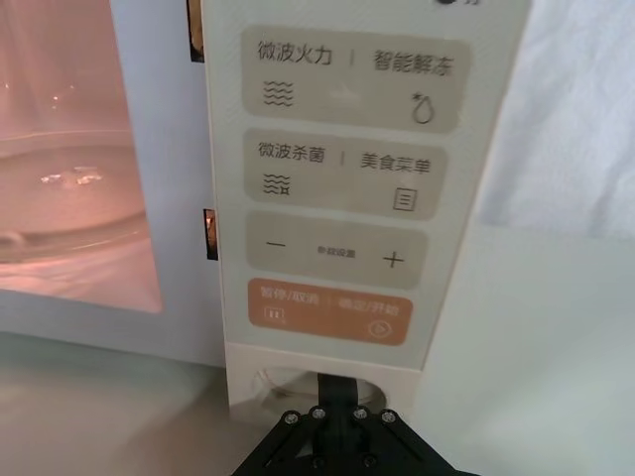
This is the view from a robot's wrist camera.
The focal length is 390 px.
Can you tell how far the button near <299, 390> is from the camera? 16.7 cm
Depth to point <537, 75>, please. 40.6 cm
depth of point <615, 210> 46.0 cm
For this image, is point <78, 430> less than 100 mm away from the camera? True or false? false
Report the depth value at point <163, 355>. 20.9 cm
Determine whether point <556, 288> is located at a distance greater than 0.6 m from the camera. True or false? false
